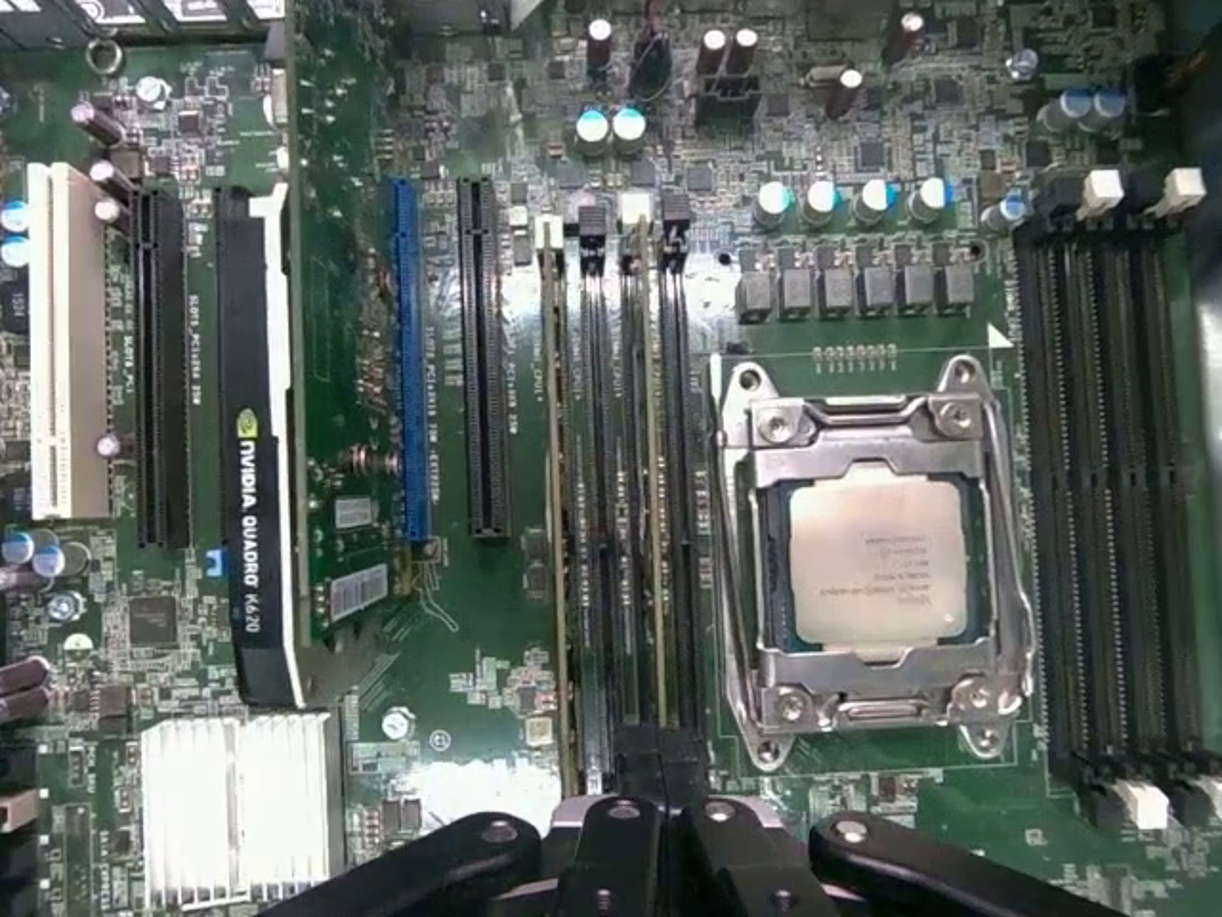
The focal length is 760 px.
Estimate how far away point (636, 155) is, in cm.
19.8
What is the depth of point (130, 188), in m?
0.19
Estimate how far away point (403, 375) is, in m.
0.18
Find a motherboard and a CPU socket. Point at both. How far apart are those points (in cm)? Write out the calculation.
Motherboard: pixel (510, 386), depth: about 19.4 cm
CPU socket: pixel (875, 610), depth: about 18.6 cm
Difference across the image: about 10.7 cm
Depth difference = 19.4 - 18.6 = 0.8 cm
Total distance = sqrt(difference across the image^2 + depth difference^2) = sqrt(10.7^2 + 0.8^2) = 10.7 cm
